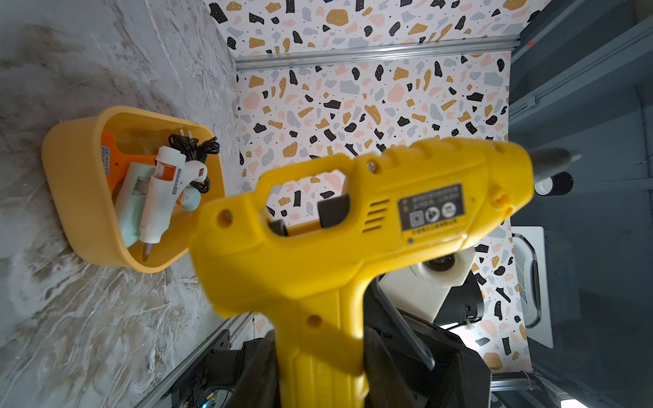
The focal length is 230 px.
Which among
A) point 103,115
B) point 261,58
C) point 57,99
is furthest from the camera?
point 261,58

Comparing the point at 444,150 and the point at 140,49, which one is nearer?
the point at 444,150

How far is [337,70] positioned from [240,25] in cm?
32.5

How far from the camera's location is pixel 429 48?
2.534ft

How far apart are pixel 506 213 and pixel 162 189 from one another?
30.1 centimetres

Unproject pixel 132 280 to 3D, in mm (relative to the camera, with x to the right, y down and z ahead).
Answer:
(-248, 83, 298)

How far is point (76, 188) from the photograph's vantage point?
202 millimetres

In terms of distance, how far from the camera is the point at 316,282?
0.216 ft

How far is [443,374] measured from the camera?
67mm

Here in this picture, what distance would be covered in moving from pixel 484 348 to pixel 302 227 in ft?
3.298

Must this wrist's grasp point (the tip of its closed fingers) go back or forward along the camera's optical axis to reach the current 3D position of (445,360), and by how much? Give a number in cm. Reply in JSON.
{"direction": "forward", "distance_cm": 5.0}

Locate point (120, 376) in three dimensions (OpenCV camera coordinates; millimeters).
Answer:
(-241, 183, 273)

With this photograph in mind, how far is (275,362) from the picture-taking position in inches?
2.85

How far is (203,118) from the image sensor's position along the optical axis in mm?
501

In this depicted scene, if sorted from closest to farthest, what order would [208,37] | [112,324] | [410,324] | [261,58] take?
[410,324]
[112,324]
[208,37]
[261,58]

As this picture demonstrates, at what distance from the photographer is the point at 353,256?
67 millimetres

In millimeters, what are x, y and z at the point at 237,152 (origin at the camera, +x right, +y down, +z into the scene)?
(-258, -169, 693)

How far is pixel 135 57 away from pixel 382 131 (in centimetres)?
67.6

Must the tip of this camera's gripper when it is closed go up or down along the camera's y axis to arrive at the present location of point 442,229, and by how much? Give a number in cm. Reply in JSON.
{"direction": "up", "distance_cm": 4.6}

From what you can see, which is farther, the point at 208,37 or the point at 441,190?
the point at 208,37

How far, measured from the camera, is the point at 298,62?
0.778 metres

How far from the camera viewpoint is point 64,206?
0.690 feet

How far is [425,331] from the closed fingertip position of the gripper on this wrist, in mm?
108

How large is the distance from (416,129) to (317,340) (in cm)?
86.3

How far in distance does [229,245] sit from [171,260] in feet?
0.876

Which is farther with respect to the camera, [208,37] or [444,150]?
[208,37]

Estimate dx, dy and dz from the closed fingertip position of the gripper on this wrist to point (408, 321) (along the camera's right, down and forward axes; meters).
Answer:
(0.068, 0.030, 0.086)
